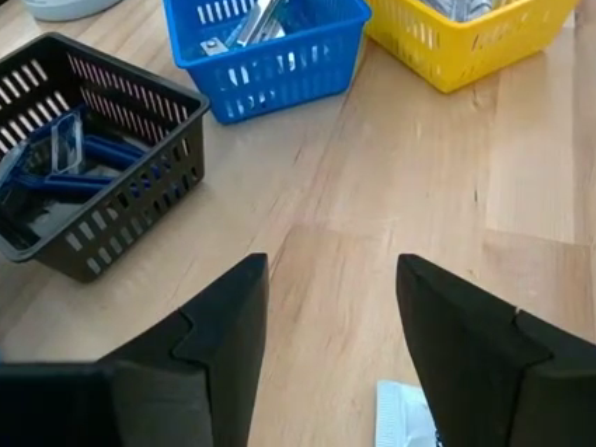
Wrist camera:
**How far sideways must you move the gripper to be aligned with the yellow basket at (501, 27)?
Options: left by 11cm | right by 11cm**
right by 11cm

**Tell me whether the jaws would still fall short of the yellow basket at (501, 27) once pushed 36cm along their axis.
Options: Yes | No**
No

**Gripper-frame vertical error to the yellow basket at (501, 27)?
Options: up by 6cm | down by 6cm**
up by 6cm

